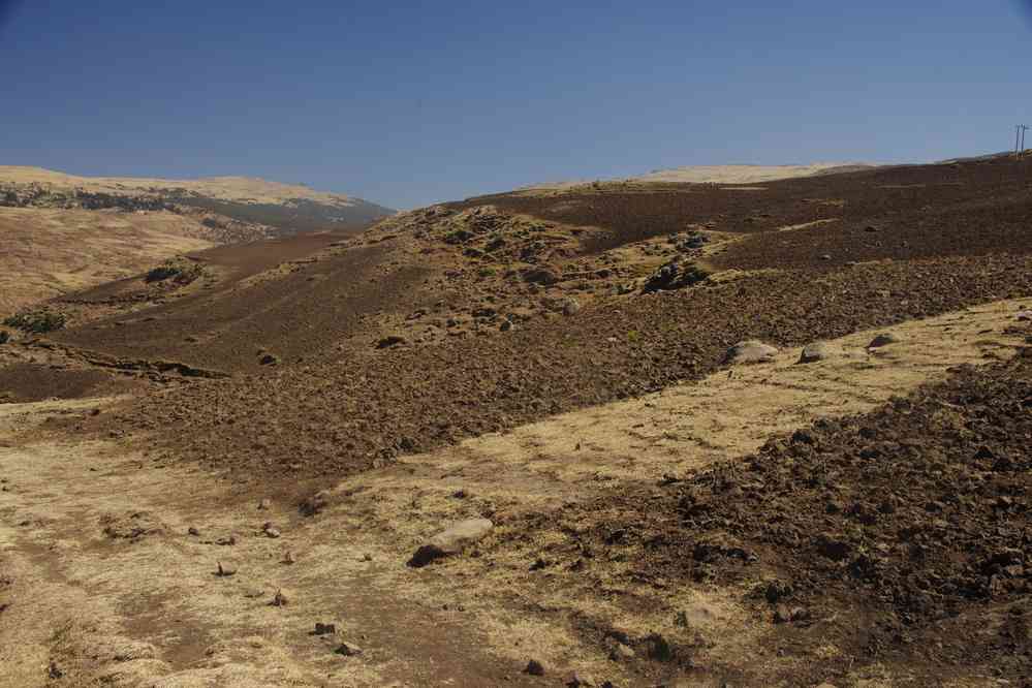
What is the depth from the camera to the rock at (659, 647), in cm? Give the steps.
Opposite edges: (645, 647), (673, 647)
Physical size across the line of sight ~ 12.2 cm
Apparent size = 673 - 645 = 28 px
Focal length ~ 1140 px
Depth = focal length * physical size / apparent size = 1140 * 12.2 / 28 = 496.7 cm
